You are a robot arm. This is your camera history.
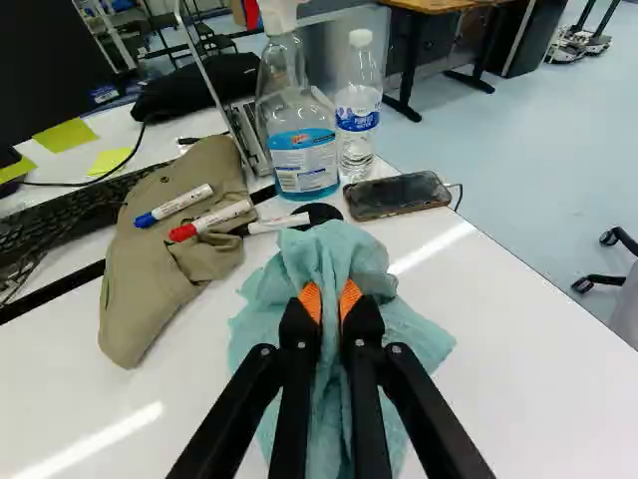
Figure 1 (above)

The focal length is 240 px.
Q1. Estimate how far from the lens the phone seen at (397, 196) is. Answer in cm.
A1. 37.9 centimetres.

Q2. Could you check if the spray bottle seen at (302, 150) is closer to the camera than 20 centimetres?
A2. No.

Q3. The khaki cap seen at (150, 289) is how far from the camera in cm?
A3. 29.2 centimetres.

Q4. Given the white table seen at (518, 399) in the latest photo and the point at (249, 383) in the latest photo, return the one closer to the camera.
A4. The point at (249, 383) in the latest photo.

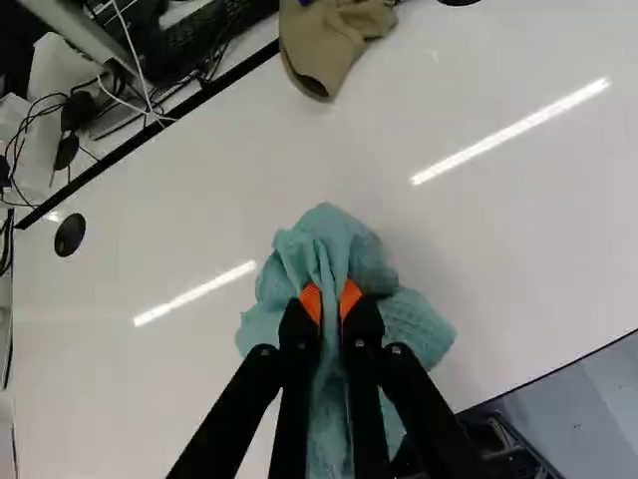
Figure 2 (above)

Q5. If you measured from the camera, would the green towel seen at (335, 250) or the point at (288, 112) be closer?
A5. The green towel seen at (335, 250).

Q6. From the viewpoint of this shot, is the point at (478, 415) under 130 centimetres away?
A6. Yes.

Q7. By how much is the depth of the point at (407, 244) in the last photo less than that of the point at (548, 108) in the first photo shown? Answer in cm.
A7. 175.1 centimetres.

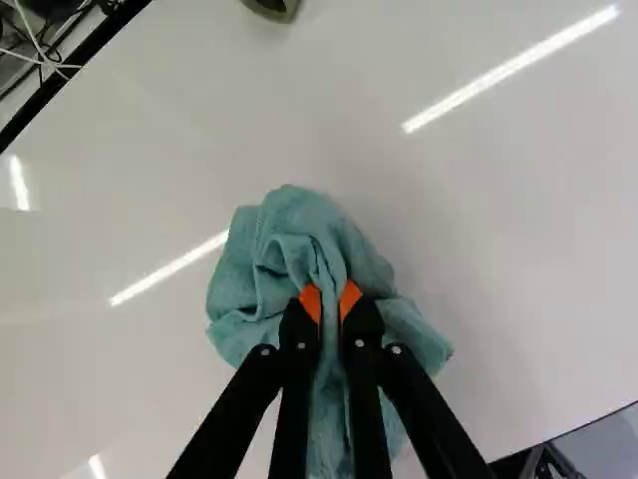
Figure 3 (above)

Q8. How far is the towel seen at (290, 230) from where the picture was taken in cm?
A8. 16.2 centimetres.

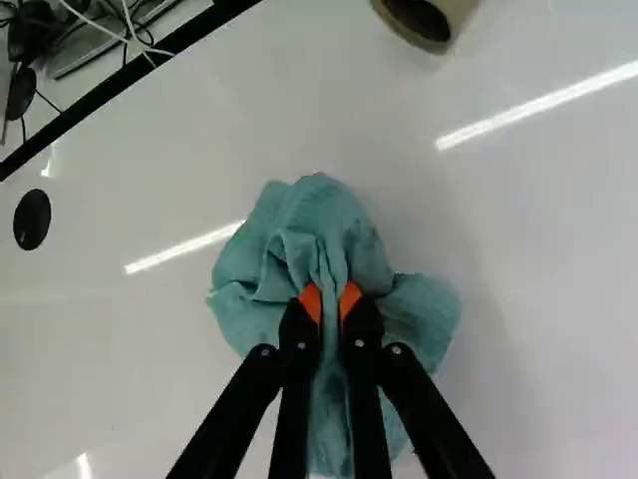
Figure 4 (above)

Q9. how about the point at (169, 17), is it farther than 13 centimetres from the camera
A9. Yes.

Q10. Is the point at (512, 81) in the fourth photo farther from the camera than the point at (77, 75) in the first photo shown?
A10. No.

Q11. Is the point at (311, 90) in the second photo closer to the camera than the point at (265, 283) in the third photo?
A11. No.

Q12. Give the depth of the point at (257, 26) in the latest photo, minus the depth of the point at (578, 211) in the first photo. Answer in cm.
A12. -108.8 centimetres.

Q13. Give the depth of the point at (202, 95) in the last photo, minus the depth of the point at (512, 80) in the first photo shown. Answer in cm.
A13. -213.6 centimetres.

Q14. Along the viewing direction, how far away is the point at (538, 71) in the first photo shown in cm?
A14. 251.2 centimetres.

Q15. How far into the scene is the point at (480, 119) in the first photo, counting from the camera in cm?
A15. 199.3 centimetres.

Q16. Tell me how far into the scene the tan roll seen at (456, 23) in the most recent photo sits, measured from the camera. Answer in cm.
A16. 19.5 centimetres.

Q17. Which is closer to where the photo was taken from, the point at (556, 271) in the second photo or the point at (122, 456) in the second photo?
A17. The point at (556, 271) in the second photo.

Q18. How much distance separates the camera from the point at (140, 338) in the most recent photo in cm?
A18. 25.0 centimetres.

